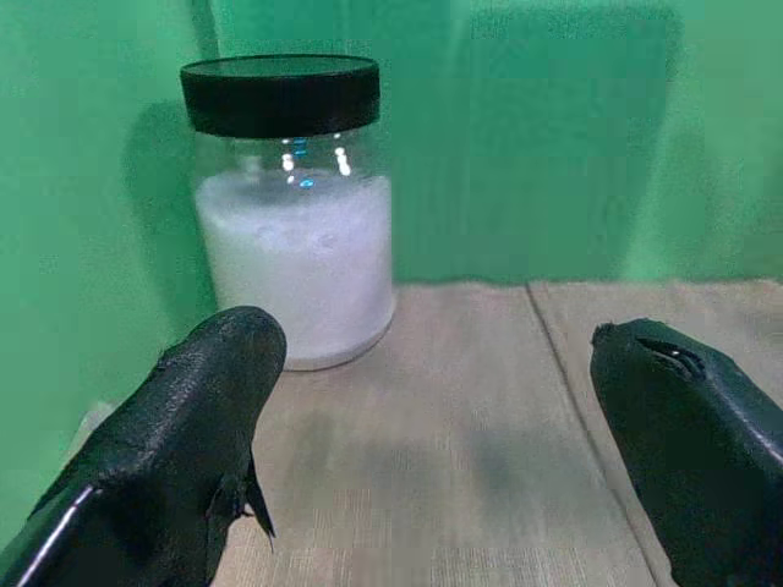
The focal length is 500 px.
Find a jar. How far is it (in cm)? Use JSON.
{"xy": [291, 188], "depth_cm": 23.2}
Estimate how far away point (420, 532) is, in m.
0.207
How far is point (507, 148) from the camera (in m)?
0.314
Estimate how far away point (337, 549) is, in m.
0.200
